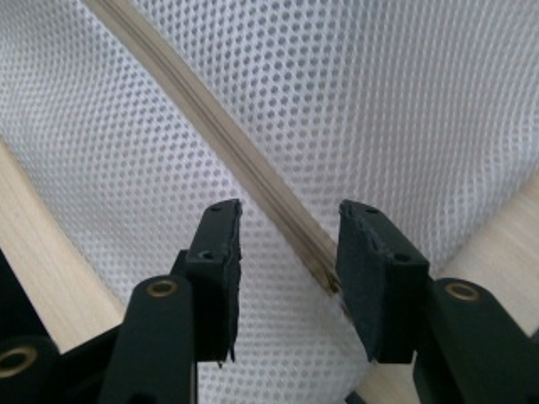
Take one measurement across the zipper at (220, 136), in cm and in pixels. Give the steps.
Real span ≈ 1.2 cm
Endpoints: (211, 145), (236, 124)
Span in pixels = √((236 − 211)² + (145 − 124)²) = 33 px
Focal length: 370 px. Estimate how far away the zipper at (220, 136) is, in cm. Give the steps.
Distance = focal length × real span / span in pixels = 370 × 1.2 / 33 = 13.5 cm
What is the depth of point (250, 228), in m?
0.13
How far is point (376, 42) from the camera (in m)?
0.12
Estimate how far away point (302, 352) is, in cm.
12.7
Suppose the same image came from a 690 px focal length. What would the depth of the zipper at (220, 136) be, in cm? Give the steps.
Distance = focal length × real span / span in pixels = 690 × 1.2 / 33 = 25.1 cm
